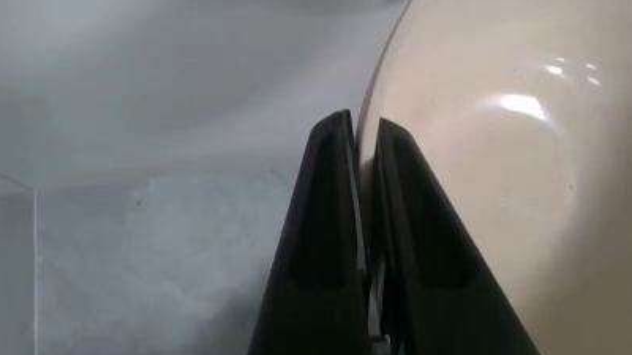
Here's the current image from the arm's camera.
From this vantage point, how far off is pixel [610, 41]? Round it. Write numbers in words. six inches
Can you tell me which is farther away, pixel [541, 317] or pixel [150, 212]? pixel [150, 212]
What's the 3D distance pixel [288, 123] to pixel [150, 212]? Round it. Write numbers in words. thirteen inches
